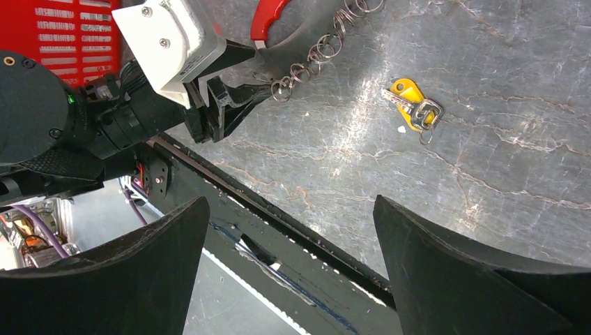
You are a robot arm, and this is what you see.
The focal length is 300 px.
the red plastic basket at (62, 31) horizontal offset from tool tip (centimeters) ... left: 29.6
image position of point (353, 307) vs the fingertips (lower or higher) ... lower
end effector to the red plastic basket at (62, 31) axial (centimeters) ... 30.2
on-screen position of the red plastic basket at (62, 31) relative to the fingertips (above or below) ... above
